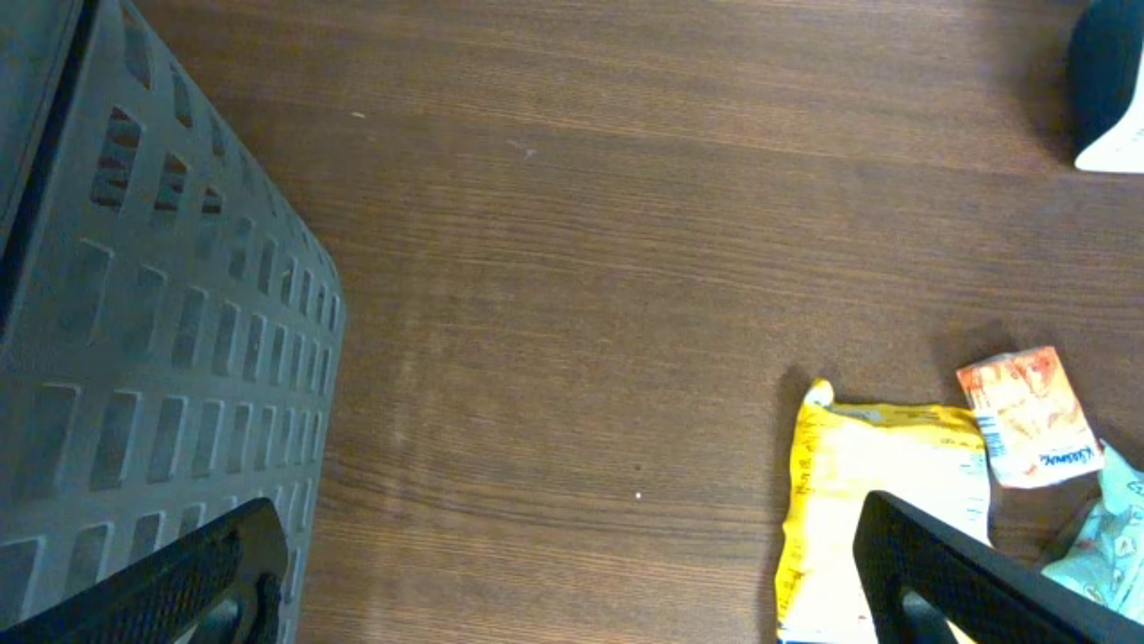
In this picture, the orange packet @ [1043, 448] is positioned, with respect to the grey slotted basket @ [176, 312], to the right.
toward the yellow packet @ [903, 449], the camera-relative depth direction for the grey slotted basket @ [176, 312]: farther
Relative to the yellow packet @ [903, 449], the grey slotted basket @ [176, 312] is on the left in the image.
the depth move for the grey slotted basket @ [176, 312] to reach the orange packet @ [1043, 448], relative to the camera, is farther
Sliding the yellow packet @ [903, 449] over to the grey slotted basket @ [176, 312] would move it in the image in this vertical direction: up.
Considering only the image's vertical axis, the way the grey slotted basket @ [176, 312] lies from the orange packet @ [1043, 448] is up.
